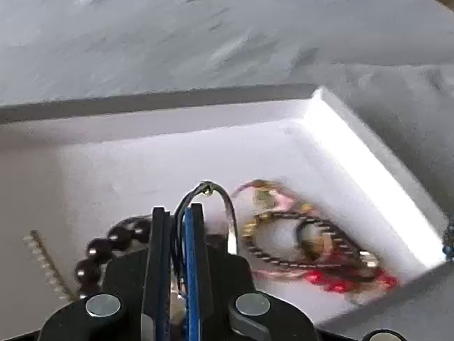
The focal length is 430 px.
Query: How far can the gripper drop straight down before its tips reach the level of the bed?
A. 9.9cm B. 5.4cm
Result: A
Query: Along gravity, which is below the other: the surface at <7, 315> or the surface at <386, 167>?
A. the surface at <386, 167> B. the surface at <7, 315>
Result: B
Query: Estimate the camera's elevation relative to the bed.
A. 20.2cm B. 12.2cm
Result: A
